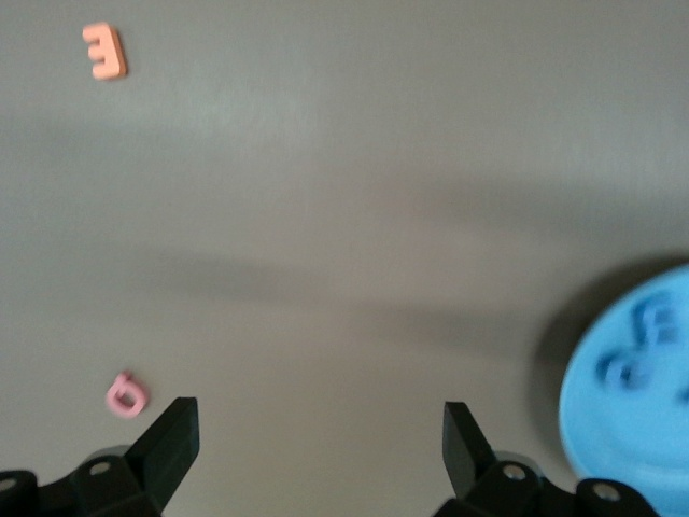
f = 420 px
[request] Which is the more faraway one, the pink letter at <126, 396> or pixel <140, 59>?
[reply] The pink letter at <126, 396>
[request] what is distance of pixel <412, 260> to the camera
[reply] ~300 millimeters
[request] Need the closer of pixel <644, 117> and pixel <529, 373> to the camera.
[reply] Pixel <644, 117>
